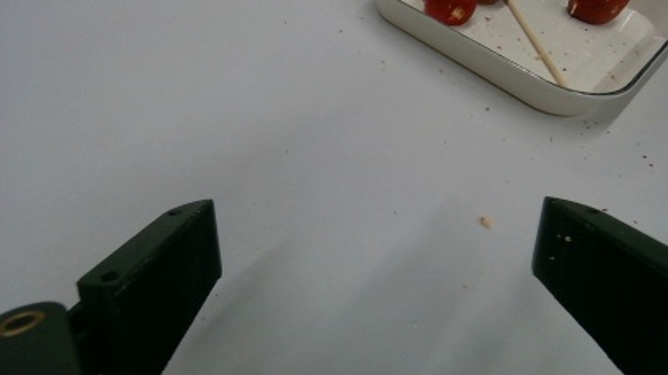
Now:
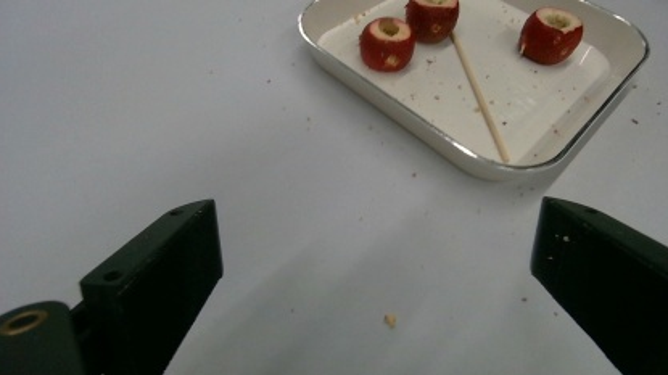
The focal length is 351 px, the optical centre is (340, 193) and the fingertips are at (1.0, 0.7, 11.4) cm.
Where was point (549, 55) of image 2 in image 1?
[600, 13]
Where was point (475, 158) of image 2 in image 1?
[552, 85]
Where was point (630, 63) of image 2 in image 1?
out of view
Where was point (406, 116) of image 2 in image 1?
[480, 54]
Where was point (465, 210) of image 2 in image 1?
[538, 138]
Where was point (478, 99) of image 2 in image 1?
[537, 49]
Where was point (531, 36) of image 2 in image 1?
out of view
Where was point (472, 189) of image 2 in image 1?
[542, 122]
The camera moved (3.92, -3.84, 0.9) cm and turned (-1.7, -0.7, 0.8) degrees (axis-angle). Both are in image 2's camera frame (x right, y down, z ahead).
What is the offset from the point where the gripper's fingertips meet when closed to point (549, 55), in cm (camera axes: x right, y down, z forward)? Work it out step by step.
Same point in image 1: (600, 13)
Lens distortion: small
With the camera's turn undone = (600, 13) rotated by (1.7, 0.7, -0.8) degrees = (608, -6)
Disparity in y = -6 − 55 = -61 px
Pixels from centre = -6 − 193 = -199 px
Depth = (focal length × move down − pixels from centre × move ahead) ÷ disparity = (351 × (-3.84) − (-199) × 0.9) ÷ (-61) = (-1347.84 − (-179.1)) ÷ (-61) = -1168.74 ÷ (-61) = 19.2 cm
Right of the camera ≈ 11.6 cm
Down from the camera ≈ -7.6 cm
From the fingertips = (right, down, depth) − fingertips = (11.6, -7.6, 19.2) − (1.0, 0.7, 11.4) = (10.6, -8.3, 7.8) cm
Between the fingers? no
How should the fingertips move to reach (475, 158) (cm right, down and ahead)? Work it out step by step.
Same point in image 1: (552, 85)
Lens distortion: small
With the camera's turn undone = (552, 85) rotated by (1.7, 0.7, -0.8) degrees = (558, 70)
Disparity in y = 70 − 158 = -88 px
Pixels from centre = 70 − 193 = -123 px
Depth = (focal length × move down − pixels from centre × move ahead) ÷ disparity = (351 × (-3.84) − (-123) × 0.9) ÷ (-88) = (-1347.84 − (-110.7)) ÷ (-88) = -1237.14 ÷ (-88) = 14.1 cm
Right of the camera = (x − centre x) × depth ÷ focal length = (475 − 340) × 14.1 ÷ 351 = 5.4 cm
Down from the camera = (y − centre y) × depth ÷ focal length = (158 − 193) × 14.1 ÷ 351 = -1.4 cm
From the fingertips = (right, down, depth) − fingertips = (5.4, -1.4, 14.1) − (1.0, 0.7, 11.4) = (4.4, -2.1, 2.7) cm
Between the fingers? no
